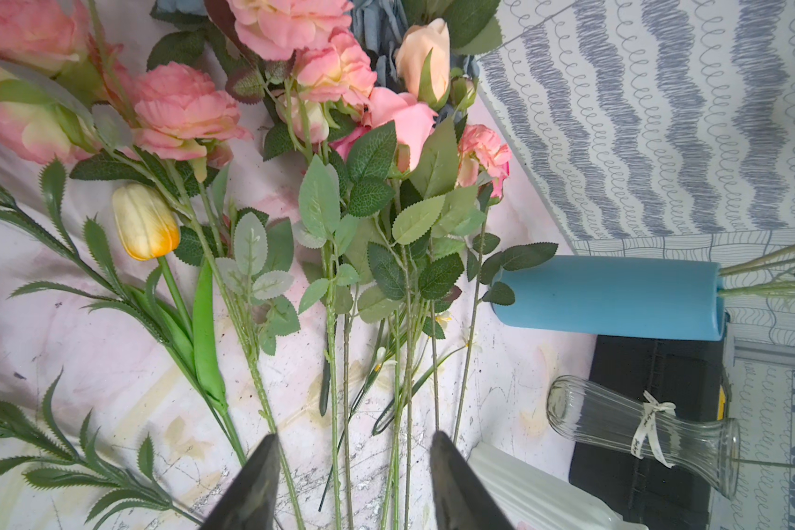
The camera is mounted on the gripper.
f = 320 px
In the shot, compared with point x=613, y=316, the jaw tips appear lower.
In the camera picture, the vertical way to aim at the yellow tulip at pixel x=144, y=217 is up.
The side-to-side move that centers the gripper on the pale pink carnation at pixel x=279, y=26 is 3.9 centimeters to the left.
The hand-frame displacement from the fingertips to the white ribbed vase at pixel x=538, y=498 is 20.7 centimeters to the right, 28.6 centimeters down and 14.8 centimeters forward.
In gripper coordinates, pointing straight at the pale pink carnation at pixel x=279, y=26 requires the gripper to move up.
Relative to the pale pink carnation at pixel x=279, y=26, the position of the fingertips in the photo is lower.
